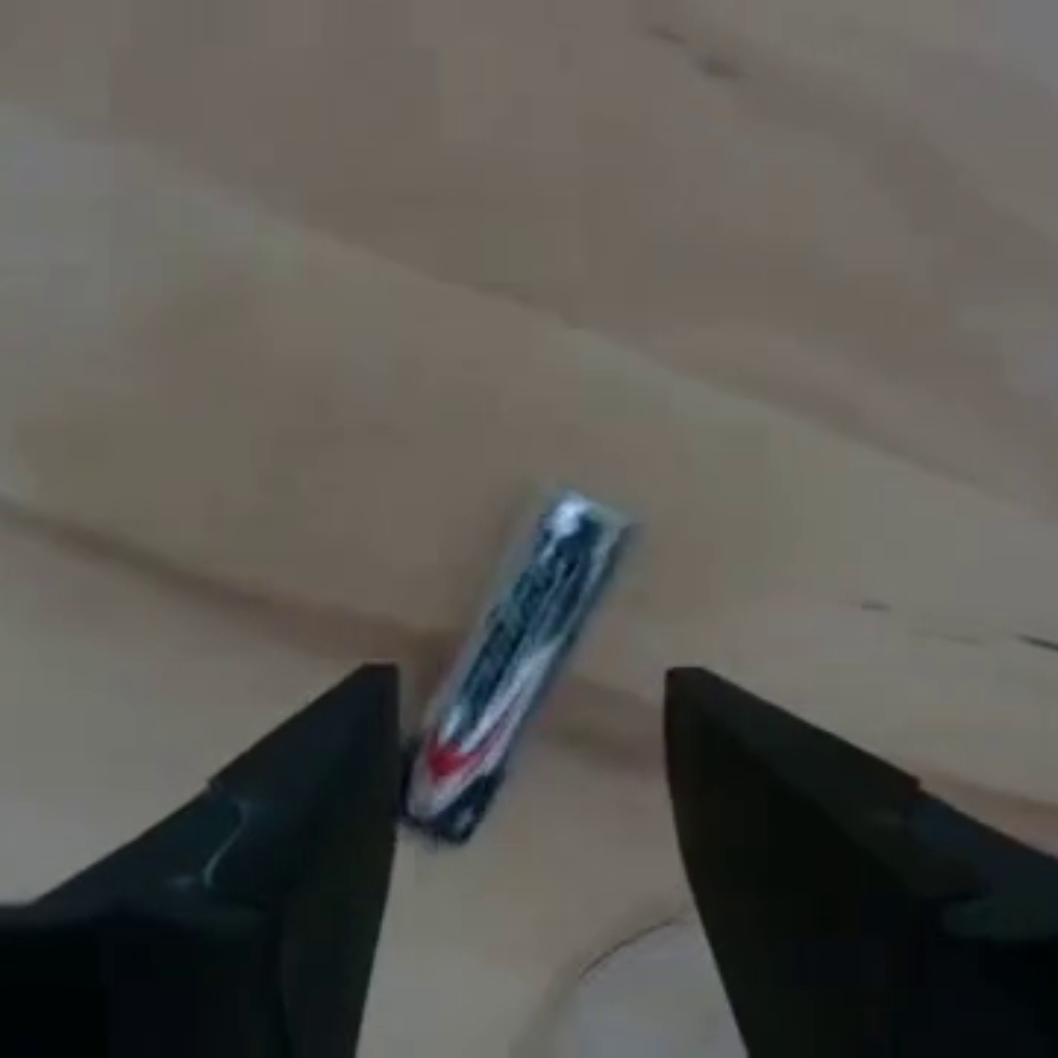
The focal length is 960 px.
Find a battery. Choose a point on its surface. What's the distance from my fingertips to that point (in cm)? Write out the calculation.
Where the fingertips would meet: at (537, 698), depth ~ 10.9 cm
Battery: at (509, 662), depth ~ 13.5 cm
Ahead = object depth - fingertip depth = 13.5 - 10.9 = 2.6 cm
Right of the fingertips ~ -0.1 cm
Down from the fingertips ~ -0.1 cm
Straight-line distance = sqrt(ahead**2 + right**2 + down**2) = sqrt(2.6**2 + (-0.1)**2 + (-0.1)**2) = 2.6 cm
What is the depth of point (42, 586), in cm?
13.0
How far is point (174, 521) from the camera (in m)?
0.128
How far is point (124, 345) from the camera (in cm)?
12.2
